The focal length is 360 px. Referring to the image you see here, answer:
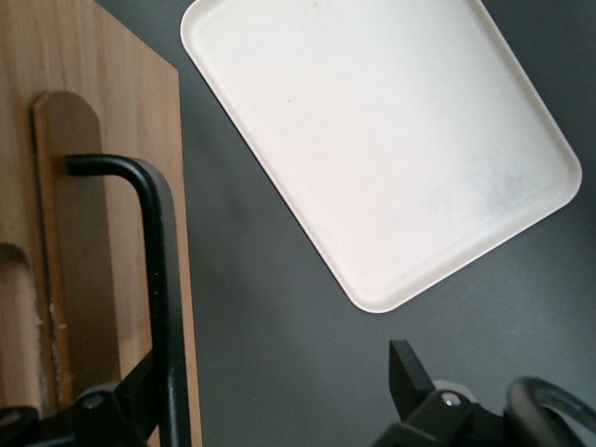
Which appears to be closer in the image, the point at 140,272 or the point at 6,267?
the point at 6,267

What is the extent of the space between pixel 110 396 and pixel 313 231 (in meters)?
0.299

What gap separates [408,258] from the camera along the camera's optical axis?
0.386m

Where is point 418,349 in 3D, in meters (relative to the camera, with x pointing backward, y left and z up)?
(-0.397, -0.129, -0.140)

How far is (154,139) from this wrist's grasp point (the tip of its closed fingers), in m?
0.139

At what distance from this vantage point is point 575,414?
9.97 inches

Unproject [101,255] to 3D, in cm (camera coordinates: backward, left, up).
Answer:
(-14.4, 8.2, -1.3)

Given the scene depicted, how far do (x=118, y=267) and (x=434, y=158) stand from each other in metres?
0.319

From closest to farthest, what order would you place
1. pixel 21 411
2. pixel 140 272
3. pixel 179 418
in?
pixel 21 411 → pixel 179 418 → pixel 140 272

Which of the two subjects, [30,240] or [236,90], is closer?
[30,240]

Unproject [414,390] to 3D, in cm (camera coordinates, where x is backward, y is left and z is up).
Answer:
(-10.4, -3.3, -4.9)

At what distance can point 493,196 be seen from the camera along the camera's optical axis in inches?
14.69

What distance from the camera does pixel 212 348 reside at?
41.4cm

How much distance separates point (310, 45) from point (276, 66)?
42 mm

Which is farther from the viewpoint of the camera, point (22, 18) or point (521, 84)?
point (521, 84)

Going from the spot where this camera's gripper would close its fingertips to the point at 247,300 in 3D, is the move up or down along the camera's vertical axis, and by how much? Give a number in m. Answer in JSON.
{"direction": "down", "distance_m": 0.033}

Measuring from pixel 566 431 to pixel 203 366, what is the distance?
0.396m

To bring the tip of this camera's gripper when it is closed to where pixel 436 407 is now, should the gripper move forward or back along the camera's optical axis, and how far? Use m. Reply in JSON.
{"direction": "back", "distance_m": 0.062}

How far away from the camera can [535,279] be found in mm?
380

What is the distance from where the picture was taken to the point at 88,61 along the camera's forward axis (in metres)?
0.152

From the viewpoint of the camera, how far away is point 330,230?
388 mm

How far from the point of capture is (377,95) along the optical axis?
0.370 metres

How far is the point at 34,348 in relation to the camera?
0.374ft

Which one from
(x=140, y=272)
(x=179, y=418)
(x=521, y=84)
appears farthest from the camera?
(x=521, y=84)

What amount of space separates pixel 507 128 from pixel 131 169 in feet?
1.216

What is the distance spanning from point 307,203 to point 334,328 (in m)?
0.143

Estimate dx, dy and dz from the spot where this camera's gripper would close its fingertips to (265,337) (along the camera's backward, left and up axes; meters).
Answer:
(-0.253, 0.032, -0.076)
